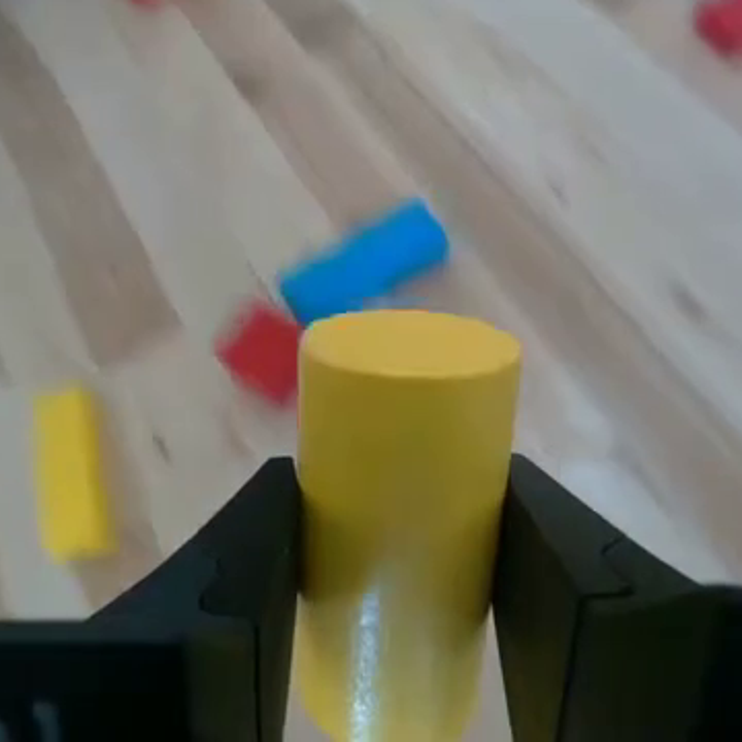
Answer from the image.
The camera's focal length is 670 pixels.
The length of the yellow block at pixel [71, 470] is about 7.6 cm.
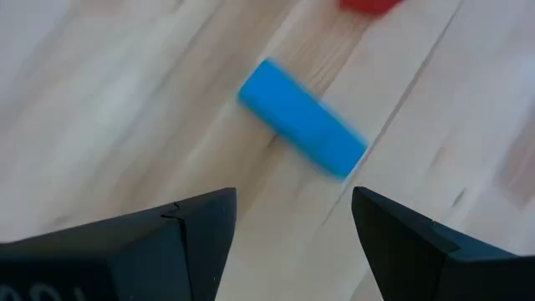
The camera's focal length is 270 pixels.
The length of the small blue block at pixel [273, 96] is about 7.5 cm.
